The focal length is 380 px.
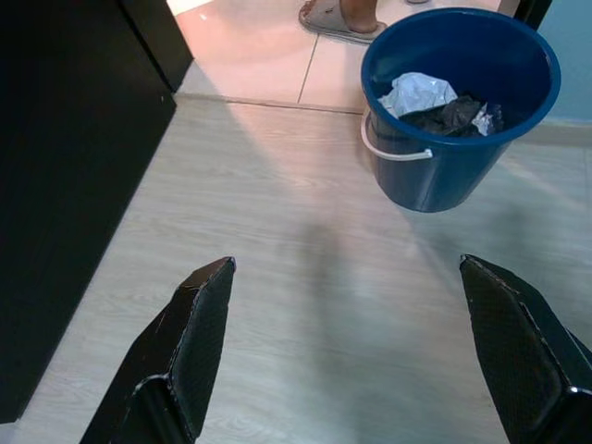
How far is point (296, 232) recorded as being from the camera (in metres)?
0.78

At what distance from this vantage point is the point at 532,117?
0.51 metres

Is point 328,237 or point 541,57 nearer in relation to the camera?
point 541,57

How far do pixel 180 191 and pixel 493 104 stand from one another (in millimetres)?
665

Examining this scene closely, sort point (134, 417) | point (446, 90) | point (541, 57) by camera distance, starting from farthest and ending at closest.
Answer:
point (446, 90), point (541, 57), point (134, 417)

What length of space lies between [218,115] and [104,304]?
0.51 meters

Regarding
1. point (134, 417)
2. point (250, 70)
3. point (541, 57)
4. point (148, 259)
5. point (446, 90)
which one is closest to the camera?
point (134, 417)

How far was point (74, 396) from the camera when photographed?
68.3cm

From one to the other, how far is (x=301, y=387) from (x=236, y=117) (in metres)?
0.63

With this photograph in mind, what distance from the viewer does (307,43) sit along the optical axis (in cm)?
101.5

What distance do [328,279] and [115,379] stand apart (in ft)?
2.21

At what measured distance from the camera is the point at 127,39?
77.7cm

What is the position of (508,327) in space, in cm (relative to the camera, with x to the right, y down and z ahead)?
(4.6, 2.4, 8.3)

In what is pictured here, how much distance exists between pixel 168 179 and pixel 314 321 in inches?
18.44

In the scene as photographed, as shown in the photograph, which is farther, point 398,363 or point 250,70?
point 250,70

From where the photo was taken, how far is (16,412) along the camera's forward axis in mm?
665

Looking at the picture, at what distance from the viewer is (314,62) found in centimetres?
98.1

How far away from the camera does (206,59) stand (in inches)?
40.48

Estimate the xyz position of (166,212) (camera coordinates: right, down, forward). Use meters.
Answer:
(-0.297, -0.016, 0.840)

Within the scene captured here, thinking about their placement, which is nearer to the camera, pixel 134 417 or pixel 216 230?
pixel 134 417

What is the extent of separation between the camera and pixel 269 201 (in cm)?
82.3

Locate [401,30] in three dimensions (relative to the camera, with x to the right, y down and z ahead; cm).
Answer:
(17.1, -31.9, 64.0)
